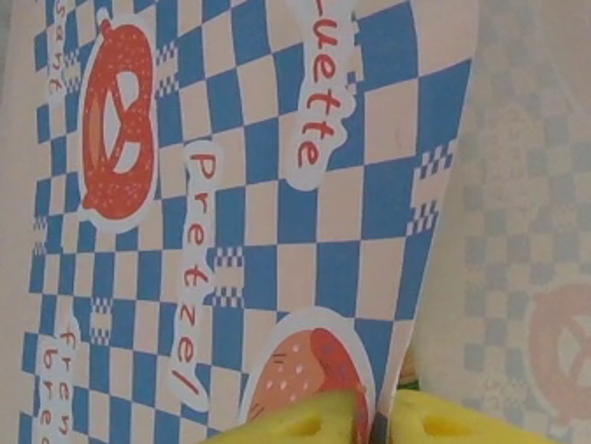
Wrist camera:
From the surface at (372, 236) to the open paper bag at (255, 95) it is 0.041 meters.
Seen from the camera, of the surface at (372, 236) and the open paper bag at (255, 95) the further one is the open paper bag at (255, 95).
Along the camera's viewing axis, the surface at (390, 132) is 0.096 meters out.
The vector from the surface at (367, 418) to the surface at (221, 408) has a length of 0.049 meters.
